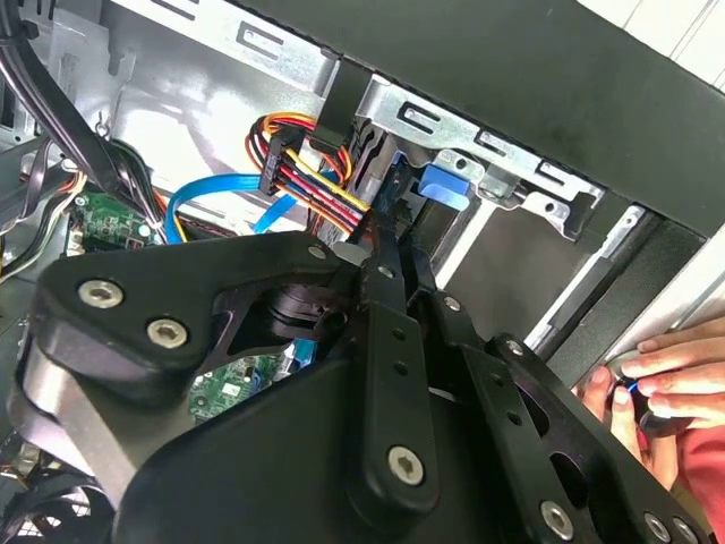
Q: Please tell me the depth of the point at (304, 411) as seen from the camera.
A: 2.8 inches.
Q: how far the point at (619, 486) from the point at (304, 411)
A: 2.4 inches.
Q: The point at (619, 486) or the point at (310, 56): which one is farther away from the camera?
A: The point at (310, 56).
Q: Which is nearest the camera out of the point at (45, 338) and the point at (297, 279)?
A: The point at (45, 338).
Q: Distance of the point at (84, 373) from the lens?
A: 2.6 inches.
